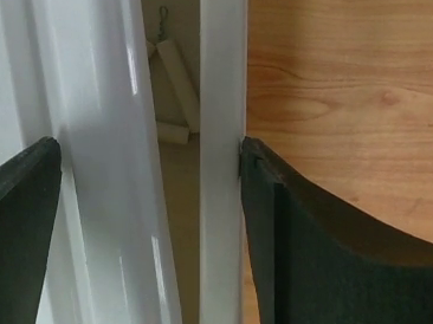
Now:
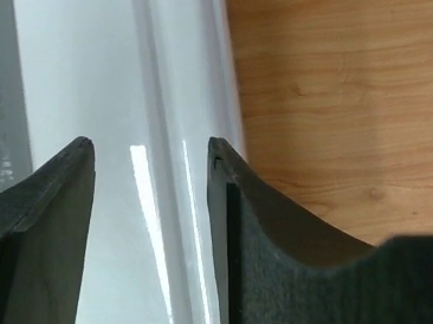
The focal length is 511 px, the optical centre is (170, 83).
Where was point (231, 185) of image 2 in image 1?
on the gripper
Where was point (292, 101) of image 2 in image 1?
out of view
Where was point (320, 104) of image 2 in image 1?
out of view
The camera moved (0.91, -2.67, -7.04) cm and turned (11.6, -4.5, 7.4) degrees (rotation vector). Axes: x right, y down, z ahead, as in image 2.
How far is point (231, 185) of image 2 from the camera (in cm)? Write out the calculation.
Same point in image 1: it moves with the camera, so can't triangulate
Estimated depth ~ 10.2 cm
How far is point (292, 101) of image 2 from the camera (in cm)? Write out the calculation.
Same point in image 1: out of view, so can't triangulate
Estimated depth ~ 34.0 cm
